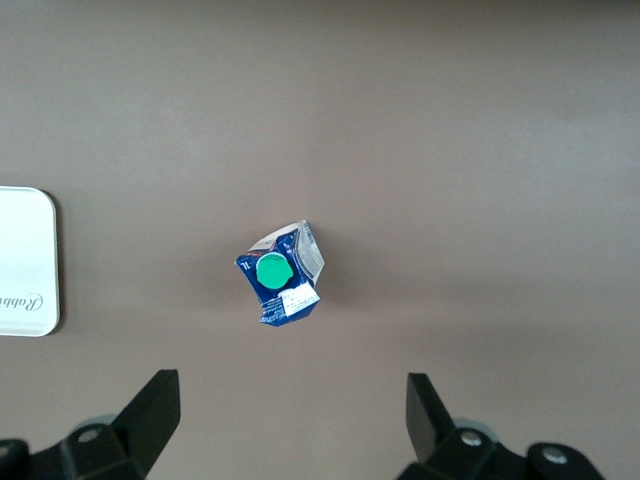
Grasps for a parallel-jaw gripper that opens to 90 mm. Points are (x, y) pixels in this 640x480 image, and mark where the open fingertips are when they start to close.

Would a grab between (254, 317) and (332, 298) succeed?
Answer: Yes

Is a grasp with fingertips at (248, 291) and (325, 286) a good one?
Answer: Yes

